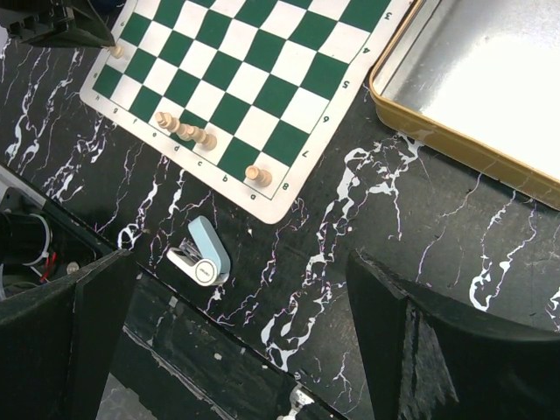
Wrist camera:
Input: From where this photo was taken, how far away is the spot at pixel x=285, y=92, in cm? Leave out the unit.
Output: 38.4
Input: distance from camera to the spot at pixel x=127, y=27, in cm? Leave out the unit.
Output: 47.1
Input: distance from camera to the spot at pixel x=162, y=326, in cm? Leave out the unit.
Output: 40.3
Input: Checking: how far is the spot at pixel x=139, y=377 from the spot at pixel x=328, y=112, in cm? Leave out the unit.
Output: 34.2
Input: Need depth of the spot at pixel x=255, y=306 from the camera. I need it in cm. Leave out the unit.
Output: 36.7
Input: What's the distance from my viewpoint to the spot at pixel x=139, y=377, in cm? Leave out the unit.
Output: 40.2
